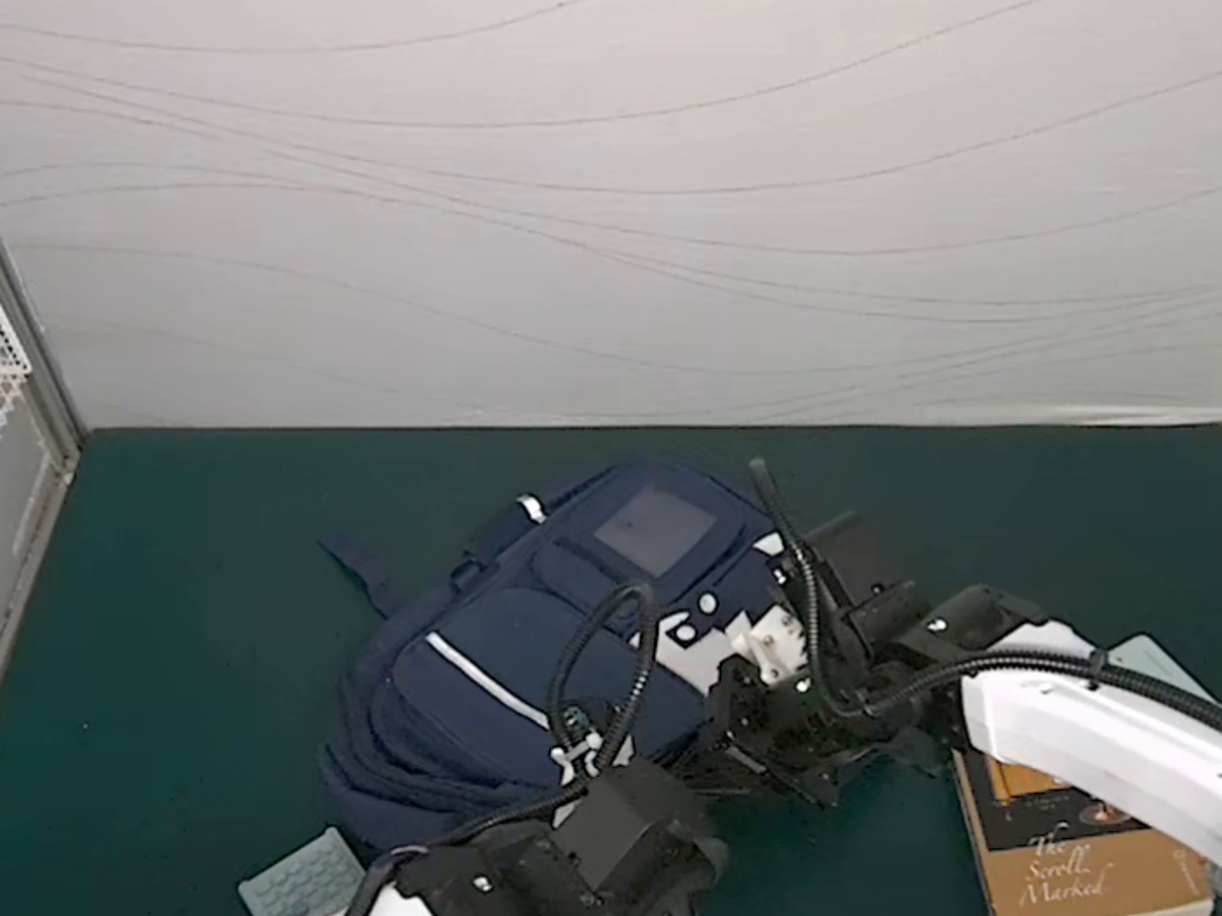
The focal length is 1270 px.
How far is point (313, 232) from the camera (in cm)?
108.9
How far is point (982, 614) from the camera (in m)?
0.677
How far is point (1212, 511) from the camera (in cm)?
120.4
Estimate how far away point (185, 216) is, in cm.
107.8
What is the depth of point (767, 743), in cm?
77.9
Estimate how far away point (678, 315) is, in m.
1.161
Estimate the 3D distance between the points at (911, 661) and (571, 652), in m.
0.190
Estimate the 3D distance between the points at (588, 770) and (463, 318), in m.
0.632
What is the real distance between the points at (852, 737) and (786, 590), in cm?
9.8
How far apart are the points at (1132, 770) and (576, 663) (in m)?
0.301
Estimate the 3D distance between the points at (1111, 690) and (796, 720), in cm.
21.4
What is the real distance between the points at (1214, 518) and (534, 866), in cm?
84.2
